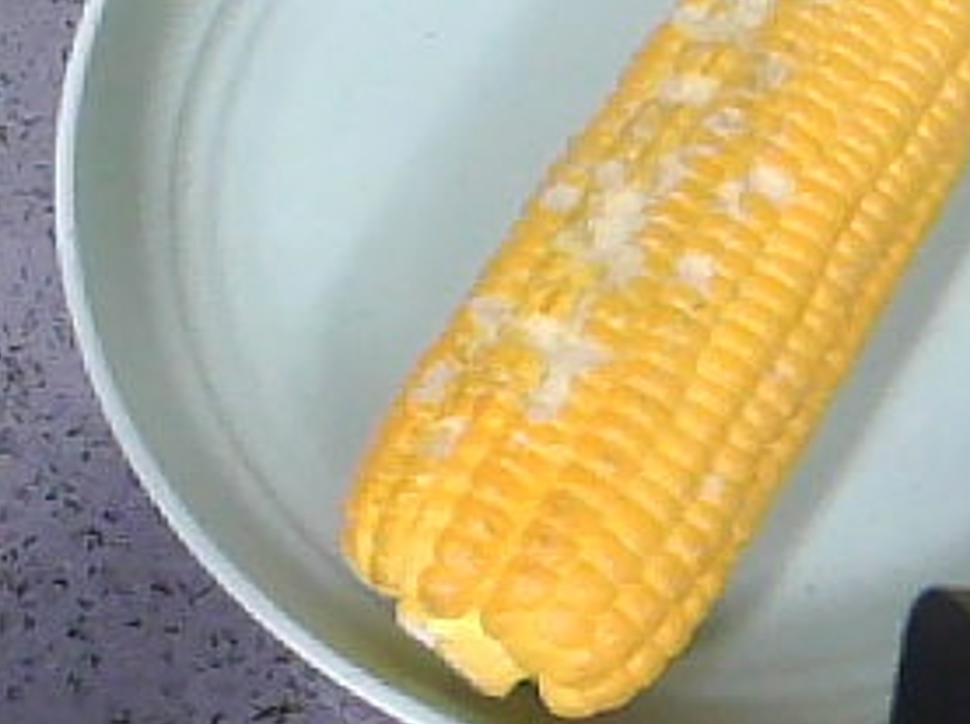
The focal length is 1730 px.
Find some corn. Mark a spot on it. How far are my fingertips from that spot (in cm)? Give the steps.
Where the fingertips would meet: pixel (390, 702), depth ~ 12.0 cm
Corn: pixel (579, 456), depth ~ 22.0 cm
Forward = object depth - fingertip depth = 22.0 - 12.0 = 10.0 cm
Right of the fingertips ~ 2.4 cm
Down from the fingertips ~ -0.6 cm
Distance = sqrt(forward**2 + right**2 + down**2) = sqrt(10.0**2 + 2.4**2 + (-0.6)**2) = 10.3 cm
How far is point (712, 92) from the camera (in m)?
0.24
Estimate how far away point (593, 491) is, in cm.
21.8
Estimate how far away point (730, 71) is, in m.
0.24
